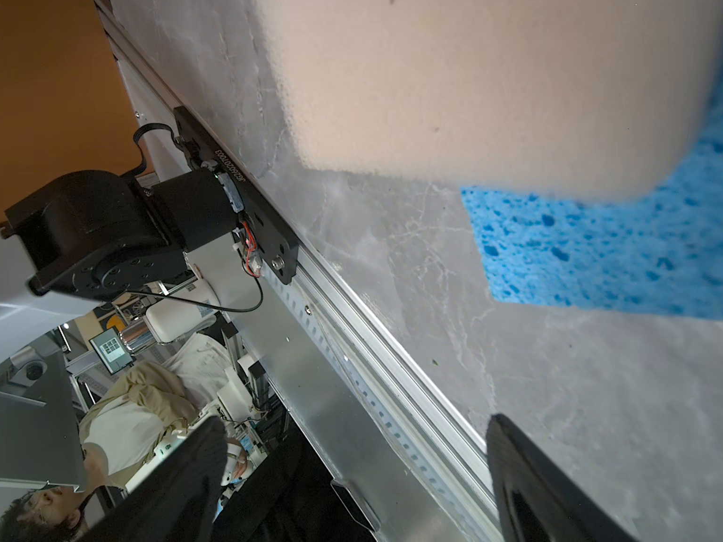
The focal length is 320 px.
1. To tow the blue sponge seen at (707, 250) farther from the whitish sponge seen at (537, 85), which way should the robot drag it, left or right?
Right.
2. If the whitish sponge seen at (537, 85) and the blue sponge seen at (707, 250) were accidentally swapped, on which side of the whitish sponge seen at (537, 85) would the blue sponge seen at (707, 250) then be, left or right?
Left.
